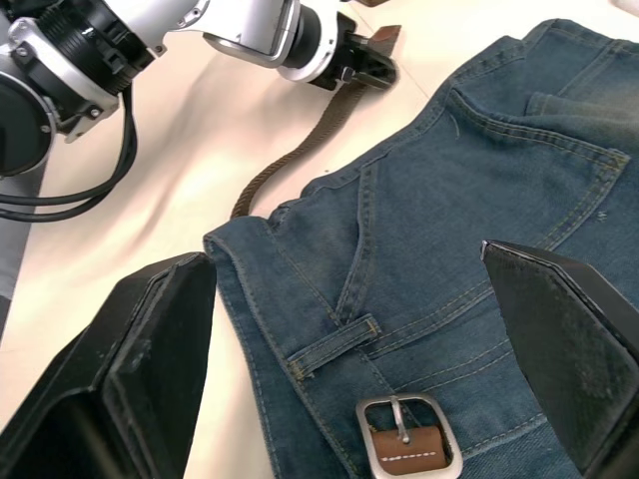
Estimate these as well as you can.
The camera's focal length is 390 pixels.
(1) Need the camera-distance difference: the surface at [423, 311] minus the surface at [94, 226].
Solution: I'd say -11.1 centimetres.
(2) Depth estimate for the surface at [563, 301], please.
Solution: It's 6.9 centimetres away.
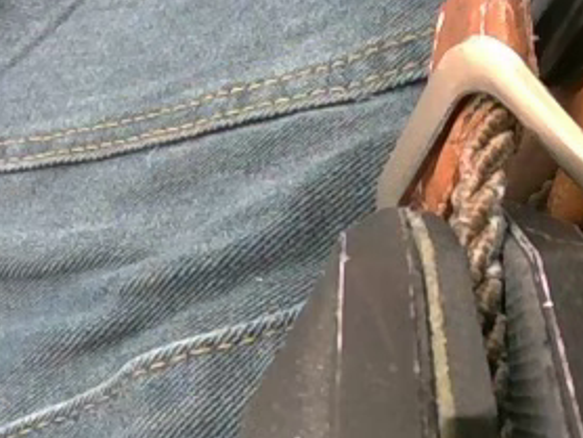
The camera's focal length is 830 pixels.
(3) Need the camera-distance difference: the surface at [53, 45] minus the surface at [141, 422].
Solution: I'd say 9.6 centimetres.
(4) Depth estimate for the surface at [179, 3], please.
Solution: It's 22.7 centimetres away.
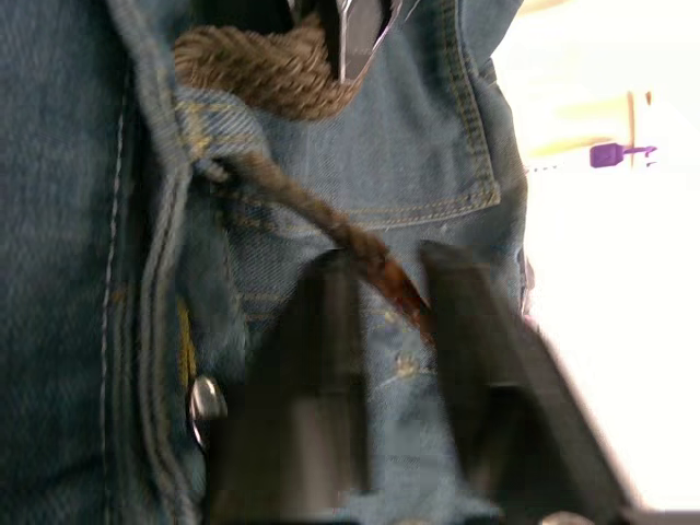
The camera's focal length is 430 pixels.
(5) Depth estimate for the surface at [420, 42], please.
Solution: It's 24.9 centimetres away.
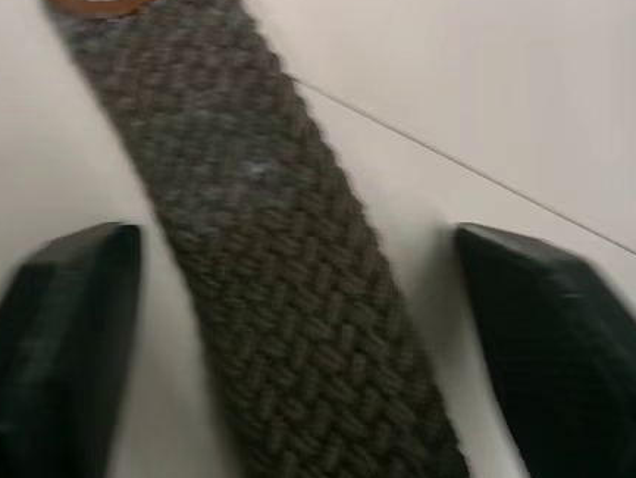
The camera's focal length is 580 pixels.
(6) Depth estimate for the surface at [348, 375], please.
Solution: It's 7.9 centimetres away.
